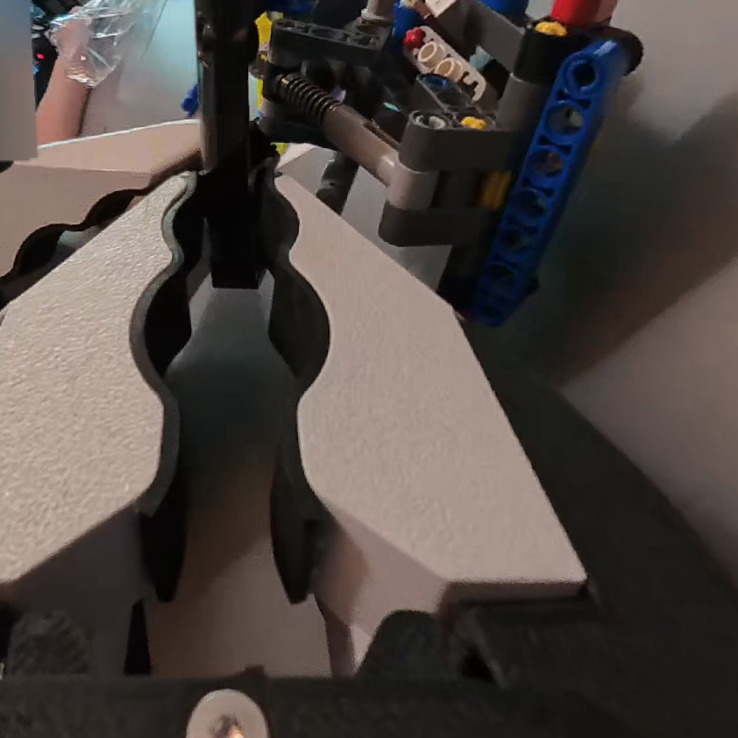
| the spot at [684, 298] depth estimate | 14cm. |
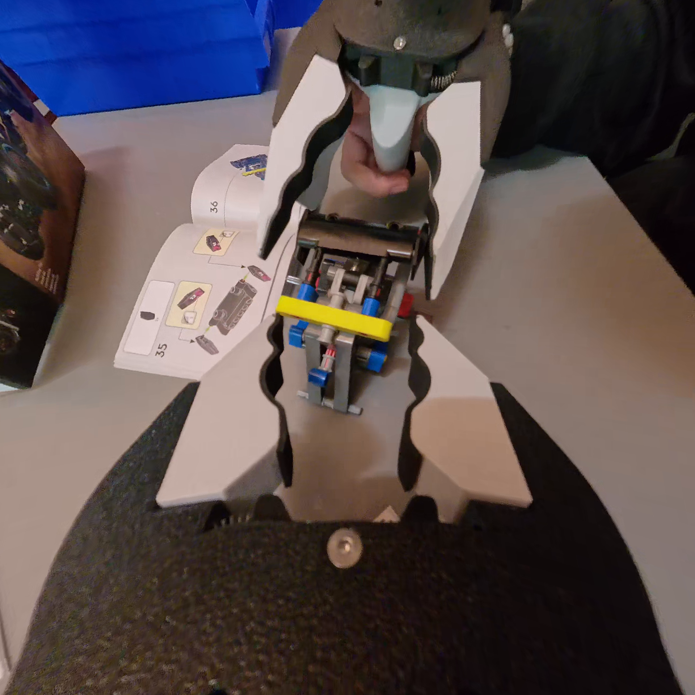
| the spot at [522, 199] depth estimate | 25cm. |
